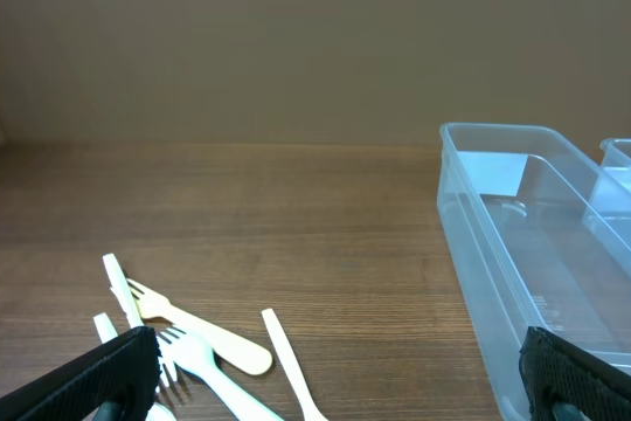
To be in line with the white fork @ [192, 352], the fingertips should slide 105 millimetres to the left.
The camera sees the white fork @ [192, 352] at a depth of 267 millimetres.
